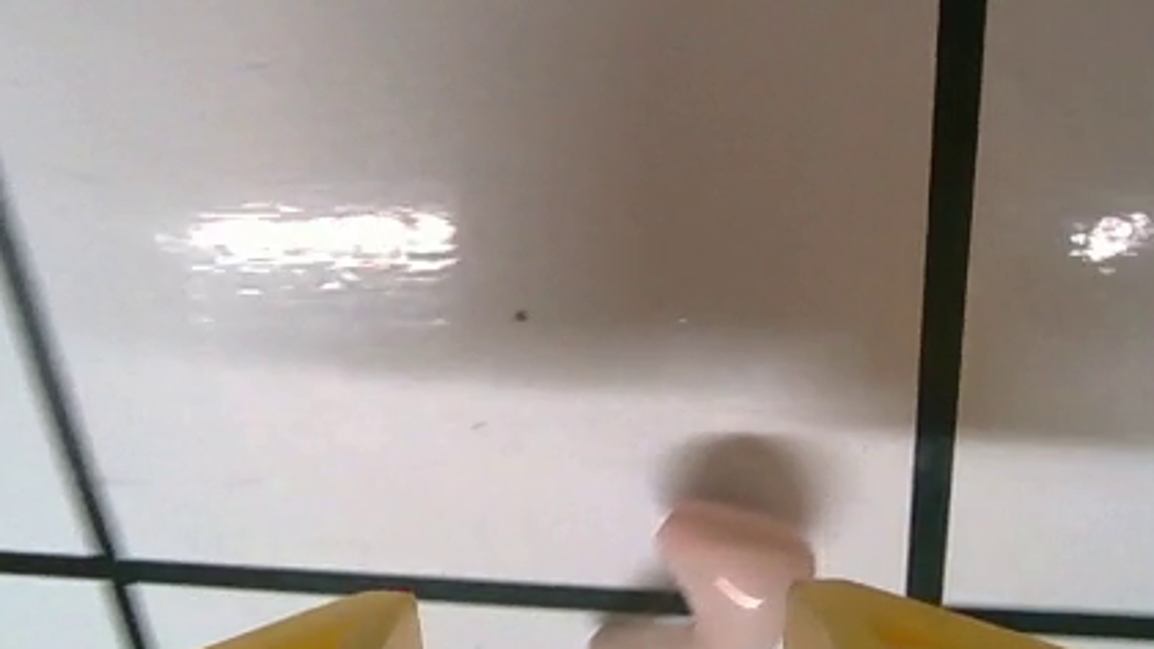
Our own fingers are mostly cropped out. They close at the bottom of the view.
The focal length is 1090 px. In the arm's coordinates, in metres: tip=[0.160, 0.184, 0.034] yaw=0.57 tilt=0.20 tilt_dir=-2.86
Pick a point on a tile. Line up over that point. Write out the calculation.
Tile: pixel (451, 56)
Spot straight below the gripper: (643, 466)
Gap right in the picture ≈ -0.018 m
Gap up in the picture ≈ 0.045 m
Picture right, in the arm's axes = (cos(yaw), sin(yaw)) = (cos(0.57), sin(0.57)) = (0.842, 0.540)
Picture up, in the arm's axes = (-sin(yaw), cos(yaw)) = (-0.540, 0.842)
Move = gap right × picture right + gap up × picture up = -0.018 × (0.842, 0.540) + 0.045 × (-0.540, 0.842) = (-0.039, 0.028) m
Goal = tip + move = (0.160, 0.184) + (-0.039, 0.028) = (0.121, 0.212) m
Distance to move = √((-0.039)² + 0.028²) = 0.048 m
Lined up already (within 0.02 m)? 0.048 ≥ 0.02, so no
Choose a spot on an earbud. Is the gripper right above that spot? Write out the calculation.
Earbud: pixel (737, 562)
Spot straight below the gripper: (643, 466)
Gap right in the picture ≈ 0.011 m
Gap up in the picture ≈ -0.006 m
Picture right, in the arm's axes = (cos(yaw), sin(yaw)) = (cos(0.57), sin(0.57)) = (0.842, 0.540)
Picture up, in the arm's axes = (-sin(yaw), cos(yaw)) = (-0.540, 0.842)
Move = gap right × picture right + gap up × picture up = 0.011 × (0.842, 0.540) + (-0.006) × (-0.540, 0.842) = (0.013, 0.001) m
Goal = tip + move = (0.160, 0.184) + (0.013, 0.001) = (0.173, 0.185) m
Distance to move = √(0.013² + 0.001²) = 0.013 m
Lined up (within 0.02 m)? 0.013 < 0.02, so yes
